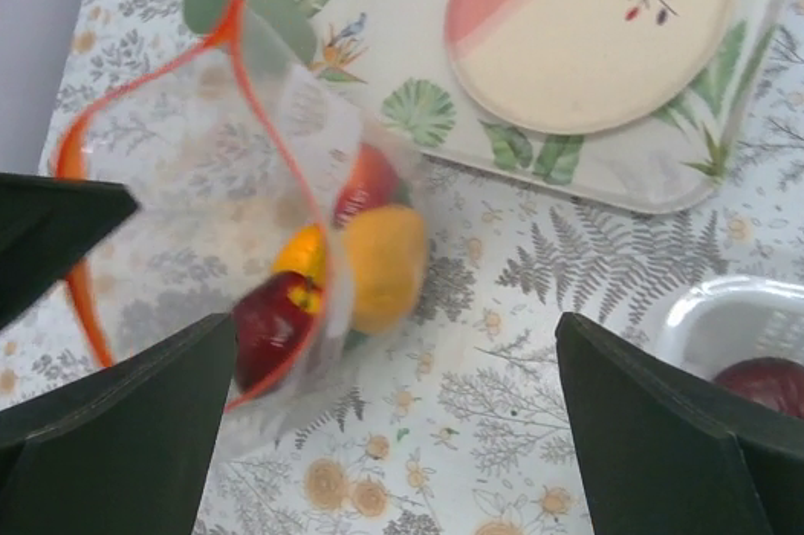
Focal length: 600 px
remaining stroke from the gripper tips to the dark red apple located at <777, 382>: 7.3 centimeters.
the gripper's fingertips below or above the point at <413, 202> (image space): Below.
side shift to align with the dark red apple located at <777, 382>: 20.7 centimeters right.
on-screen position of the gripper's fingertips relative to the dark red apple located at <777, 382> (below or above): Above.
